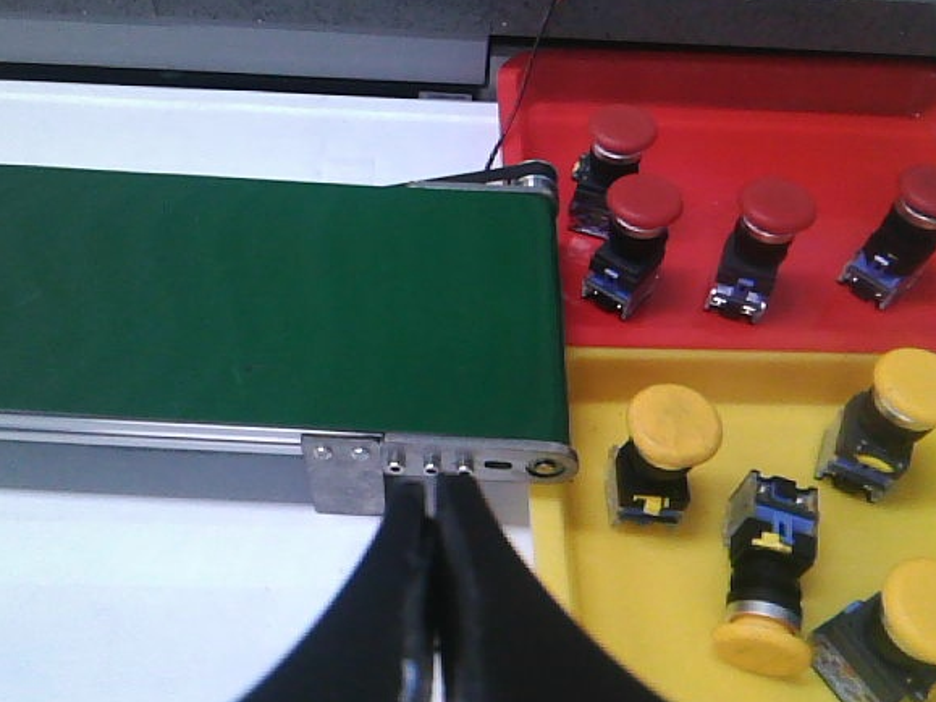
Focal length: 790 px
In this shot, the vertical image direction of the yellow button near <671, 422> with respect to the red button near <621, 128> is down.
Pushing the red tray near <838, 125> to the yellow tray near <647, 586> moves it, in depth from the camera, closer
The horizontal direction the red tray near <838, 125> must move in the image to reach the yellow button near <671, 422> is left.
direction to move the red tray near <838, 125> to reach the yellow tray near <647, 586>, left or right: left
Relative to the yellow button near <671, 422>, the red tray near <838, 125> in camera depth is farther.
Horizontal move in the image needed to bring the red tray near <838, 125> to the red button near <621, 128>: left.
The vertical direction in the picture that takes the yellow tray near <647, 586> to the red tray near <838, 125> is up.
